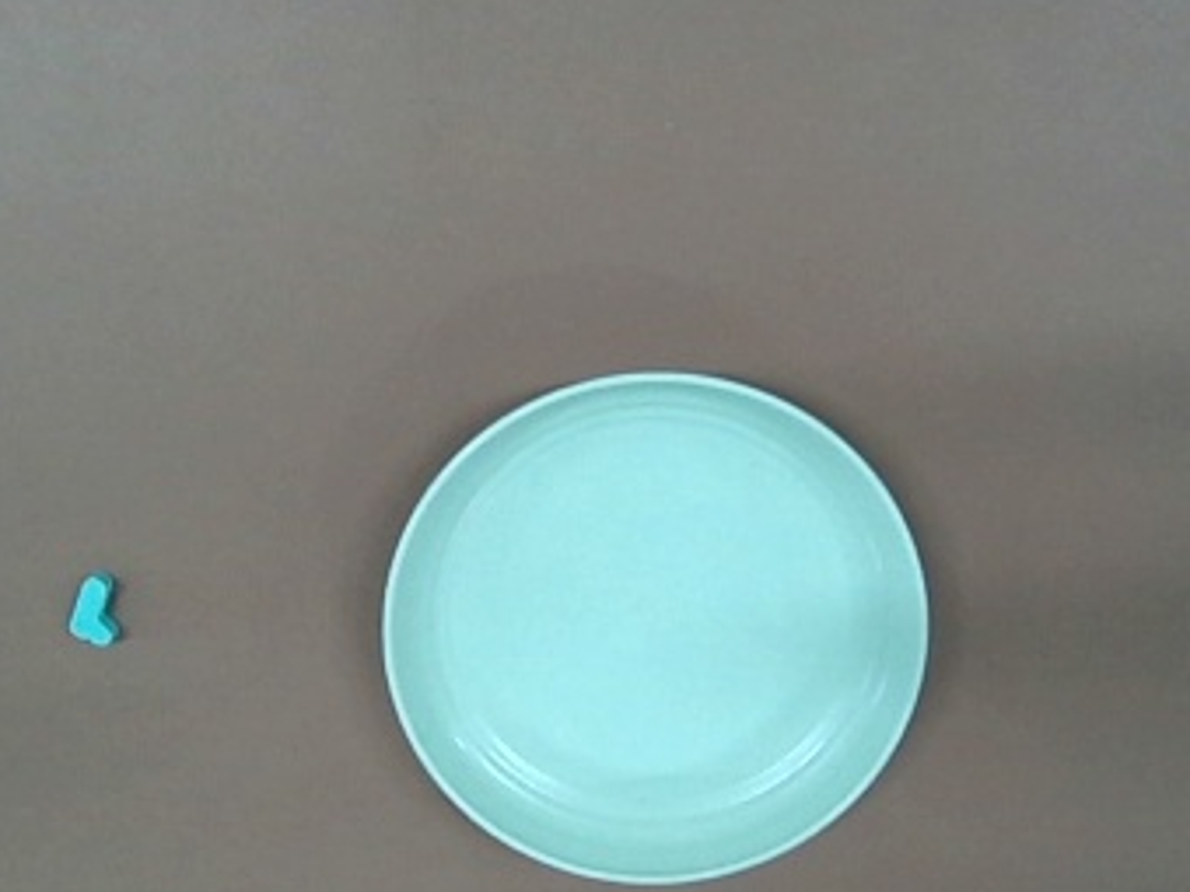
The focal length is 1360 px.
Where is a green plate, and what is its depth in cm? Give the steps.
Location: (652, 627)
Edge pixels: (383, 629), (929, 629)
Size in pixels = 929 - 383 = 546 px
Real size ≈ 19.9 cm
Depth = focal length * real size / size in pixels = 1360 * 19.9 / 546 = 49.6 cm
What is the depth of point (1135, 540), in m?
0.509
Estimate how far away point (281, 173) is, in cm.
47.2
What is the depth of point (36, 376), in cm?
49.2
